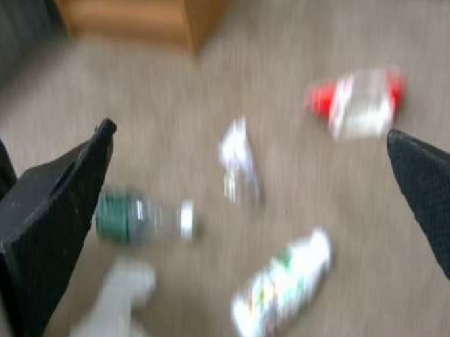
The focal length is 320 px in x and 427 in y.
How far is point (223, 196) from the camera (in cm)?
52.0
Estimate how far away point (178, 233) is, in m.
0.486
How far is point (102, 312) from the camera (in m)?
0.450
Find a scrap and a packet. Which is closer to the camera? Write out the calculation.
Scrap: at (239, 161), depth ≈ 53.0 cm
Packet: at (284, 287), depth ≈ 38.8 cm
Depths: 38.8 < 53.0
Closer: packet
